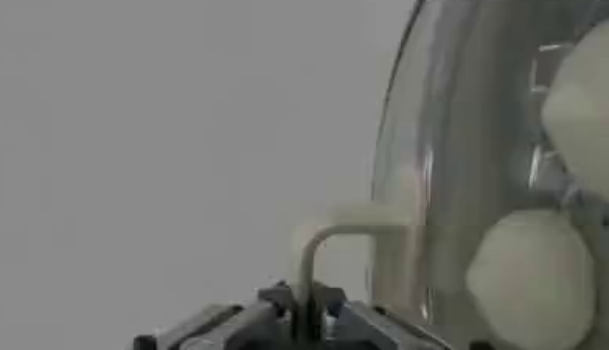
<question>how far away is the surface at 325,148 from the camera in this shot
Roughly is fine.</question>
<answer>Close to 0.51 meters.</answer>
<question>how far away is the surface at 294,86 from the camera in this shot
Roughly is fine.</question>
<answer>Close to 0.49 meters.</answer>
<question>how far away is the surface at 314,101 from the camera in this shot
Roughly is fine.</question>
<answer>Close to 0.49 meters.</answer>
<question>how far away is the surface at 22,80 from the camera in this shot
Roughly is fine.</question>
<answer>Close to 0.47 meters.</answer>
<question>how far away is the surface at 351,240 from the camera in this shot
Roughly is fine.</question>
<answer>Close to 0.52 meters.</answer>
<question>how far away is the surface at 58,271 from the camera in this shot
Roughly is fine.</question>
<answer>Close to 0.50 meters.</answer>
